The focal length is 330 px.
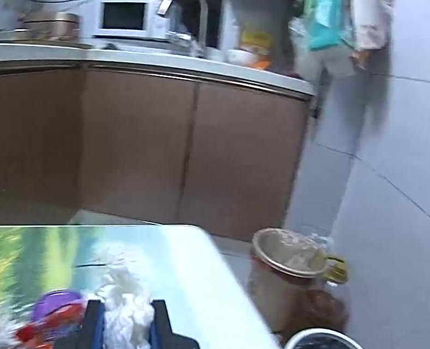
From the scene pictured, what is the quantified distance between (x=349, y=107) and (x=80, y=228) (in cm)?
96.1

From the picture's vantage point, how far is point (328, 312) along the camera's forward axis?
87.3cm

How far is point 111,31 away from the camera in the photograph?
1653 millimetres

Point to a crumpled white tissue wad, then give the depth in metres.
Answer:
[128,334], 0.104 metres

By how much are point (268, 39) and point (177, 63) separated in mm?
679

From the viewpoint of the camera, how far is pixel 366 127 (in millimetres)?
1068

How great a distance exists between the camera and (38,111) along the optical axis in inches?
35.44

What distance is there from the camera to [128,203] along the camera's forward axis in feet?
4.59

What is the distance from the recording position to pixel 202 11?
4.956ft

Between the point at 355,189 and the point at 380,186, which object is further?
the point at 355,189

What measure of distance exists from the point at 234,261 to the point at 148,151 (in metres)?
0.59

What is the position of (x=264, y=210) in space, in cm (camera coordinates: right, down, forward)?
(21.3, 14.7, 140.6)

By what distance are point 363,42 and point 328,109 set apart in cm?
30.4

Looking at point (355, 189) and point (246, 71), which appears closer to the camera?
point (355, 189)

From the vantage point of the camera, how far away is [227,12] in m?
1.66

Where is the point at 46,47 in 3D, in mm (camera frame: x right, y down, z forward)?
(-473, -400, 852)

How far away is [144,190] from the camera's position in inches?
54.33

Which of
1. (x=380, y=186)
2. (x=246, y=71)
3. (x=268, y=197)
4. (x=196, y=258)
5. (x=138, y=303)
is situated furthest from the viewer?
(x=268, y=197)
